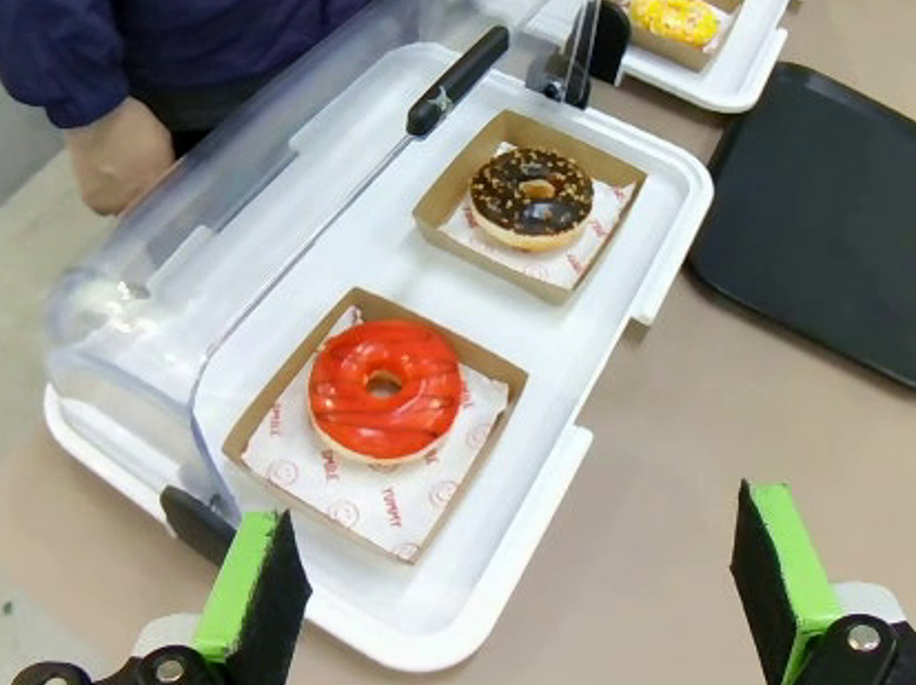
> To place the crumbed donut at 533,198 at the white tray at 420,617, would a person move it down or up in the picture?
down
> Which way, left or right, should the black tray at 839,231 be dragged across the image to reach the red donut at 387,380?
left
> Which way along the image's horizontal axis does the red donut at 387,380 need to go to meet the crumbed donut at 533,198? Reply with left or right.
right
